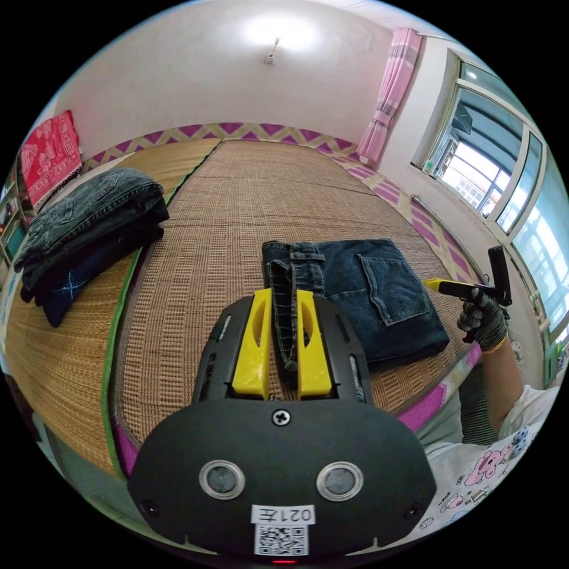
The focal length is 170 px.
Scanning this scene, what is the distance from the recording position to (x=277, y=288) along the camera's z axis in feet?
0.88

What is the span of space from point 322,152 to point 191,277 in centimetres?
190.8

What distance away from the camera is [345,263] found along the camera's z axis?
1.020ft

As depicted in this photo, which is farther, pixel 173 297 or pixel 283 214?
pixel 283 214

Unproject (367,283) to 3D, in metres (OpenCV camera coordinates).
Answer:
(0.150, -0.011, 0.293)

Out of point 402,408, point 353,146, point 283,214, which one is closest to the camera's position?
point 402,408

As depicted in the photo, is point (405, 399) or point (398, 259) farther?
point (398, 259)

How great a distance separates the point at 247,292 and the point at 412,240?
0.68 metres

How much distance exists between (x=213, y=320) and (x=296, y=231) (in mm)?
304

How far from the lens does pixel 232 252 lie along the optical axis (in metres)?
0.35

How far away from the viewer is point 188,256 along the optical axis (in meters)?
0.32

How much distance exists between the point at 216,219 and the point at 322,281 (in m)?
0.33

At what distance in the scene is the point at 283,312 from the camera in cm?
25.0

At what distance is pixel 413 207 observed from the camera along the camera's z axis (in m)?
0.95

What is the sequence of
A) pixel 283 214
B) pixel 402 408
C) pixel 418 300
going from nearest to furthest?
pixel 402 408 → pixel 418 300 → pixel 283 214

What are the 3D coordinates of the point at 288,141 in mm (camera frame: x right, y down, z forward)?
(6, -1634, 1415)

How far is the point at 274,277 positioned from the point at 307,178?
2.285 ft

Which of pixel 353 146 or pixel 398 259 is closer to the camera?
pixel 398 259

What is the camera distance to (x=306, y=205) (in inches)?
20.53

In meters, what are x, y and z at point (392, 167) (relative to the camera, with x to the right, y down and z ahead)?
(1.078, -1.260, 1.235)

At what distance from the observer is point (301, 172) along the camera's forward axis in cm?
76.0

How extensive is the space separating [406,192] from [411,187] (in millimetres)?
76

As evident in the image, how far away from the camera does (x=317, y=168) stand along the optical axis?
2.888 feet
